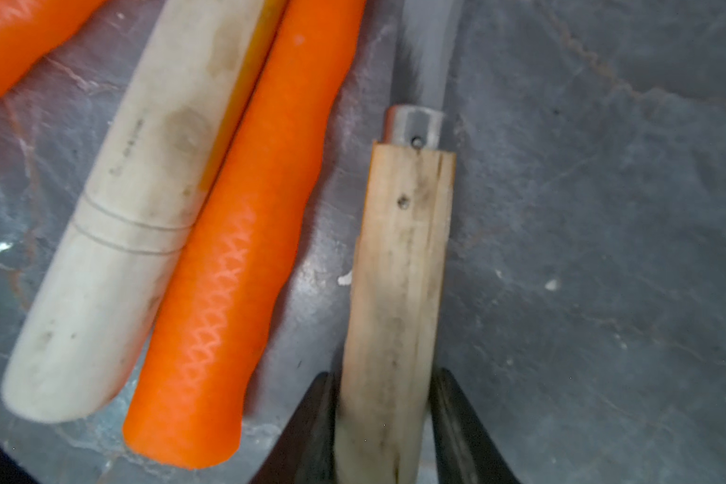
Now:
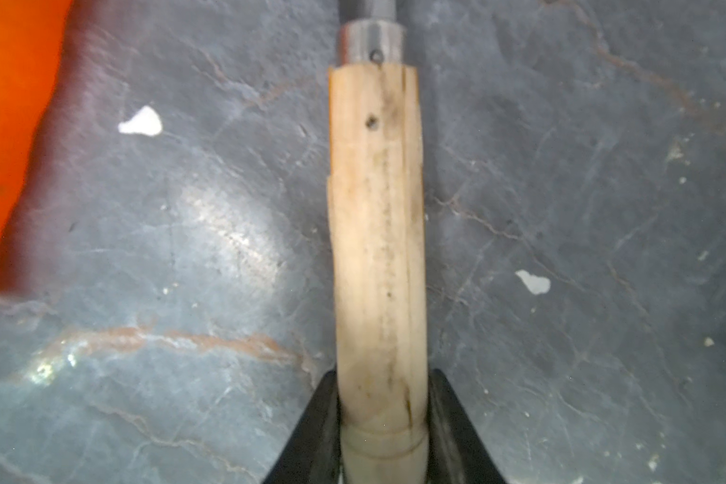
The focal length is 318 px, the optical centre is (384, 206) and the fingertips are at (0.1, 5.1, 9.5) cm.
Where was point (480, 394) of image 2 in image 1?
out of view
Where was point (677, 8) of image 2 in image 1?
out of view
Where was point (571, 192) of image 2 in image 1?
out of view
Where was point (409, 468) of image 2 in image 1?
out of view
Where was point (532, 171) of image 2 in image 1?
out of view
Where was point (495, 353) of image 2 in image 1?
[706, 482]
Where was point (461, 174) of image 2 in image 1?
[661, 304]
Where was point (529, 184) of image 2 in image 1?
out of view
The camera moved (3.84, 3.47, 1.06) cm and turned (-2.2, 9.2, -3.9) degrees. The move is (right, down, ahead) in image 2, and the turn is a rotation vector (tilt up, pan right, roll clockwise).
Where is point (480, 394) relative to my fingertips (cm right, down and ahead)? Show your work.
In image 1: out of view, so can't triangulate
Depth ≈ 10.1 cm
Right of the camera ≈ 3.1 cm
Down from the camera ≈ 5.6 cm
From the fingertips = (right, down, depth) - fingertips = (3.1, 5.6, 10.1) - (0.1, 5.1, 9.5) = (3.0, 0.5, 0.6) cm
Would the fingertips close on that exact spot? maybe
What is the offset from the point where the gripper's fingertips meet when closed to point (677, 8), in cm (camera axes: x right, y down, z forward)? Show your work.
In image 1: out of view, so can't triangulate
Depth ≈ 8.6 cm
Right of the camera ≈ 8.0 cm
Down from the camera ≈ -5.0 cm
From the fingertips = (right, down, depth) - fingertips = (8.0, -5.0, 8.6) - (0.1, 5.1, 9.5) = (7.9, -10.1, -0.9) cm
Would the fingertips close on that exact spot? no
